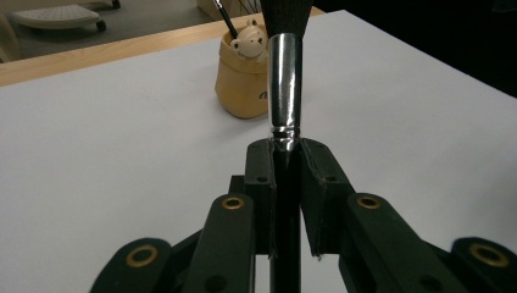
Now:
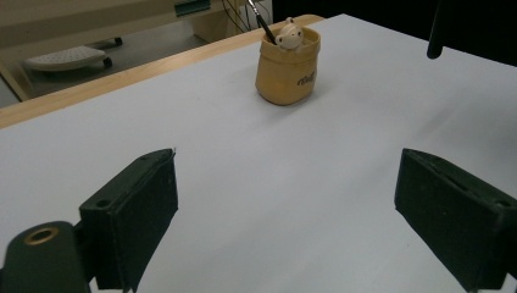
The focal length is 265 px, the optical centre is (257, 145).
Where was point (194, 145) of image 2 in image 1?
[123, 159]
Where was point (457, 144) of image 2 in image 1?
[432, 195]
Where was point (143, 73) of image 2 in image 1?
[100, 55]
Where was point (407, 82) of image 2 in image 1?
[394, 105]
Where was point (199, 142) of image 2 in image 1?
[130, 155]
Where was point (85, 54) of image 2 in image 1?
[78, 14]
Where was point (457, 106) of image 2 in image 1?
[443, 144]
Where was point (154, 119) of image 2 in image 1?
[88, 117]
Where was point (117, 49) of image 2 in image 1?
[114, 12]
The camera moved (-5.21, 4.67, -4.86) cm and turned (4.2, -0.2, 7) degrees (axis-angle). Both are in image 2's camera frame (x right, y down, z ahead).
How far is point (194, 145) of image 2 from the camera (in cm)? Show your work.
Same point in image 1: (123, 159)
Lens distortion: small
Without the rotation = (123, 159) rotated by (-4.2, 0.2, -7) degrees = (127, 195)
Shift in x = 127 − 194 = -67 px
Pixels from centre = 127 − 257 = -130 px
Depth = (focal length × move right − pixels from centre × move ahead) ÷ shift = (265 × (-5.21) − (-130) × (-4.86)) ÷ (-67) = (-1380.65 − 631.8) ÷ (-67) = -2012.45 ÷ (-67) = 30.0 cm
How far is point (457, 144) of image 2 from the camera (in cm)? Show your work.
Same point in image 1: (432, 195)
Lens distortion: small
Without the rotation = (432, 195) rotated by (-4.2, 0.2, -7) degrees = (442, 193)
Shift in y = 193 − 144 = 49 px
Pixels from centre = 193 − 145 = 48 px
Depth = (focal length × move down − pixels from centre × move ahead) ÷ shift = (265 × 4.67 − 48 × (-4.86)) ÷ 49 = (1237.55 − (-233.28)) ÷ 49 = 1470.83 ÷ 49 = 30.0 cm
